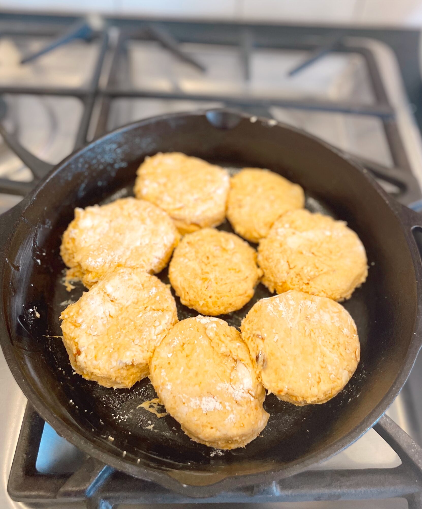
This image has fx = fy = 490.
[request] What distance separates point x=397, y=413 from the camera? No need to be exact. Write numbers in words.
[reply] Twelve inches
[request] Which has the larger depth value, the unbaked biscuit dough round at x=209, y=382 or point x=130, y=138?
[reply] Point x=130, y=138
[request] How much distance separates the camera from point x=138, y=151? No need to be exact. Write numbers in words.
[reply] Fifteen inches
